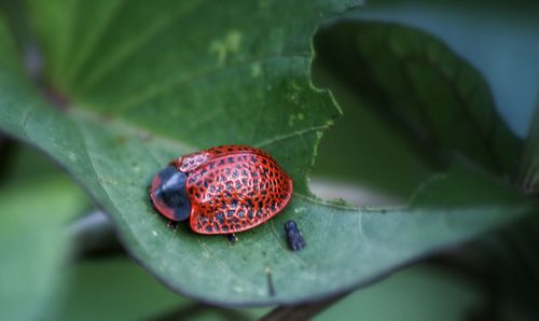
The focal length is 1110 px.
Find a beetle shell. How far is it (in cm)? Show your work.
Location: (231, 189)
Endpoints: (150, 193), (292, 185)
Size in the image = √((292 − 150)² + (193 − 185)²) = 142 px
True size ≈ 1.1 cm
Distance = focal length × true size / size in the image = 1110 × 1.1 / 142 = 8.6 cm
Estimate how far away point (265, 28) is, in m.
0.10
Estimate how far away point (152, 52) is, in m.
0.10
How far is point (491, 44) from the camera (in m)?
0.11
